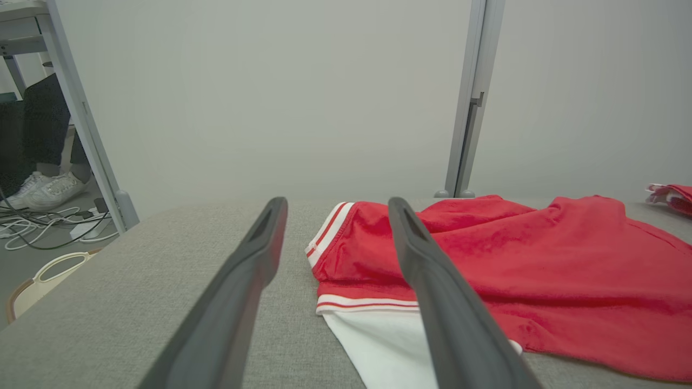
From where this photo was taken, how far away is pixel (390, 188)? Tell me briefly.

The camera is 73.5 cm from pixel (390, 188).

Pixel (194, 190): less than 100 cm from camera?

Yes

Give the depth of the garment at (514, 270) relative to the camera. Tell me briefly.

Maybe 25.8 cm.

